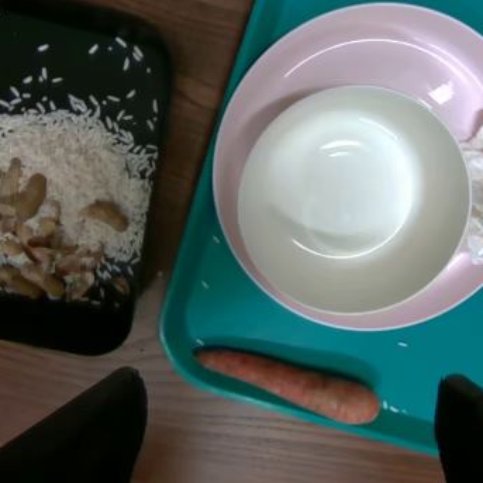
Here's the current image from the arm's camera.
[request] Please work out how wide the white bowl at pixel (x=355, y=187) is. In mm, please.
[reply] 127 millimetres
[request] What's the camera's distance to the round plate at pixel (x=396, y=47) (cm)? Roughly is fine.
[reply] 25 centimetres
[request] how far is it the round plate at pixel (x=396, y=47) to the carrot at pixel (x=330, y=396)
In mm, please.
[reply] 215 millimetres
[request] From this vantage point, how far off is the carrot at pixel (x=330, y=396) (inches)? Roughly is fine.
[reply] 12 inches
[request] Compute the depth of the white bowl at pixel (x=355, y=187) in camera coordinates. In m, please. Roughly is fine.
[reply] 0.28 metres
